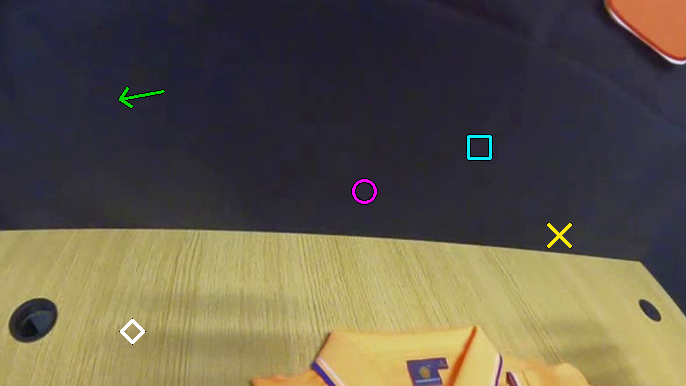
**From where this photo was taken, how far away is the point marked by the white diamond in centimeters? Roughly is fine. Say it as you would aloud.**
Twenty-nine centimetres

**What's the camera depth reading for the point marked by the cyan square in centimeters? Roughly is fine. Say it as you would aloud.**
Forty centimetres

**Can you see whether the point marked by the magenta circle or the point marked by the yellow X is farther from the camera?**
The point marked by the yellow X

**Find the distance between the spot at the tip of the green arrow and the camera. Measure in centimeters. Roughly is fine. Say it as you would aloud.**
Thirty centimetres

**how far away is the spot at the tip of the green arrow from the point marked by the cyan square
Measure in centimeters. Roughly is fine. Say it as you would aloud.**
Thirty-eight centimetres

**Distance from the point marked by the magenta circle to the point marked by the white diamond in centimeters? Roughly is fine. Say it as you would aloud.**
Thirty centimetres

